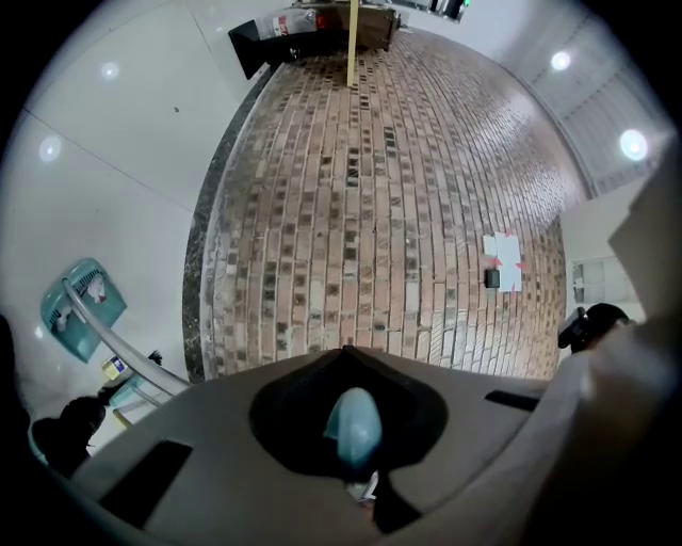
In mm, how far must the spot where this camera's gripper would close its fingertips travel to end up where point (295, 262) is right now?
497

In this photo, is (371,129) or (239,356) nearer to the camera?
(239,356)

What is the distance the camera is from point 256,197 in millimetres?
587

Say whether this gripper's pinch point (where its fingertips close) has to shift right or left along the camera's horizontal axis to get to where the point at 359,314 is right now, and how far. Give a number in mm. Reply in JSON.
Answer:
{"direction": "right", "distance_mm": 52}

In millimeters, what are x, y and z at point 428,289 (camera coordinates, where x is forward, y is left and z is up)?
(564, -326, -73)

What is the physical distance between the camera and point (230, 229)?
57.4 cm

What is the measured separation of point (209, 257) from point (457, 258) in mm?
1028

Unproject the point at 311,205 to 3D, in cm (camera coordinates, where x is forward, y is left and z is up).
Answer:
(58.8, 11.8, 25.0)

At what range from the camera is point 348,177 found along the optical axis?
0.602 meters

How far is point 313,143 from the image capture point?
2.026 ft

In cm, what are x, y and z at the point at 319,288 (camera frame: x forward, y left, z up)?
(56.0, 8.2, -6.4)

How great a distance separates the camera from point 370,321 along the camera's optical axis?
1.811 feet

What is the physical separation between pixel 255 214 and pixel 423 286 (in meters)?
0.712

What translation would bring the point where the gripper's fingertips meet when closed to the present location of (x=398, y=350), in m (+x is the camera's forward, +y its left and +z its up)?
(0.432, -0.197, -0.243)

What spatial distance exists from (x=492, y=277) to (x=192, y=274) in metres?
1.301

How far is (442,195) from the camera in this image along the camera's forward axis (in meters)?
0.603

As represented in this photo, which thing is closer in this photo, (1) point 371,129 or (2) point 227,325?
(2) point 227,325

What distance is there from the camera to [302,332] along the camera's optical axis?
545mm

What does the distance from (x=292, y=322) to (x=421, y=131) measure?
109.7 cm

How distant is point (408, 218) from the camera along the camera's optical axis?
1.935 feet

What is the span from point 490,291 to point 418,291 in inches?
14.91

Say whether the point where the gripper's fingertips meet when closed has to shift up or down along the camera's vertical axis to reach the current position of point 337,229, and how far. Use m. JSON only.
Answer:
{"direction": "up", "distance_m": 0.202}

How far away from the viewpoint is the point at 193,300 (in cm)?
52.9

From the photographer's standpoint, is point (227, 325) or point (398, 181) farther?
point (398, 181)

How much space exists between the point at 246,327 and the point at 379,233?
2.033 ft
